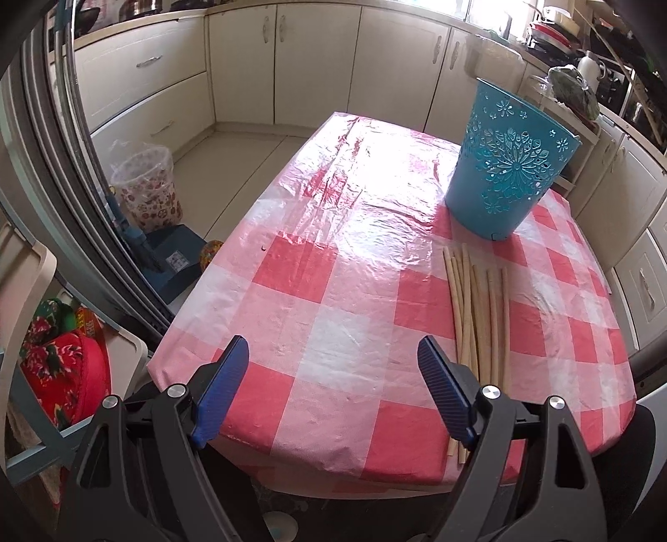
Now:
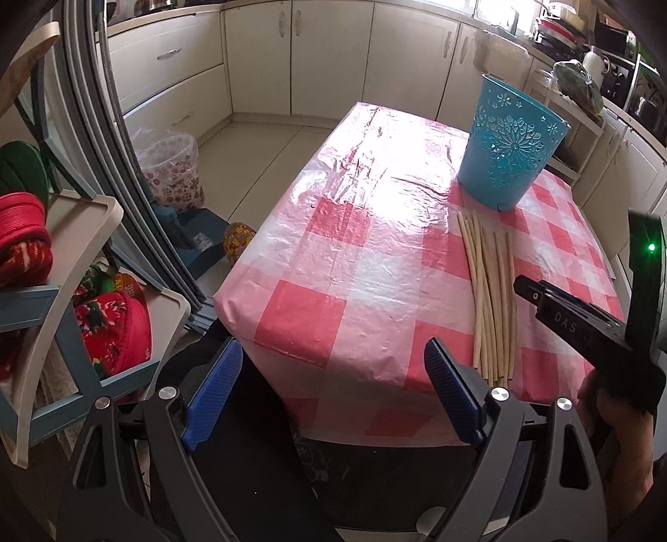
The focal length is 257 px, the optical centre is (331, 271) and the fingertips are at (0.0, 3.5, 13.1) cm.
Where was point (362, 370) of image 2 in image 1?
[311, 461]
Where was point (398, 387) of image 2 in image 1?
[354, 477]
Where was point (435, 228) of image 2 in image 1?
[415, 272]
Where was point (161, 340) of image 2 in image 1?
[119, 383]
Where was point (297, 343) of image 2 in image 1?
[235, 428]
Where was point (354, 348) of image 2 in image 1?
[301, 438]
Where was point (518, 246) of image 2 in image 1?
[515, 285]
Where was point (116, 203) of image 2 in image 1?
[48, 253]
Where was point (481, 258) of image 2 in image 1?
[470, 307]
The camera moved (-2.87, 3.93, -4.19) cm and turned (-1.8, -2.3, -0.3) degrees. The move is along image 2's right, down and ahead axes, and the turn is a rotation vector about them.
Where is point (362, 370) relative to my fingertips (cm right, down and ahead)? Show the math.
Same point in image 1: (311, 461)
Lens distortion: too large to triangulate
Estimated depth ~ 16.5 cm
Right of the camera ~ 2.1 cm
Down from the camera ~ 6.8 cm
From the fingertips = (right, down, depth) - fingertips = (2.1, 6.8, 16.5) - (0.0, 3.5, 13.1) = (2.1, 3.3, 3.4) cm
Would the fingertips close on that exact spot? no
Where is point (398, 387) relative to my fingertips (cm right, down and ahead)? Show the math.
Same point in image 1: (354, 477)
Lens distortion: too large to triangulate
Estimated depth ~ 16.2 cm
Right of the camera ~ 4.7 cm
Down from the camera ~ 8.1 cm
From the fingertips = (right, down, depth) - fingertips = (4.7, 8.1, 16.2) - (0.0, 3.5, 13.1) = (4.7, 4.6, 3.1) cm
Would the fingertips close on that exact spot? no
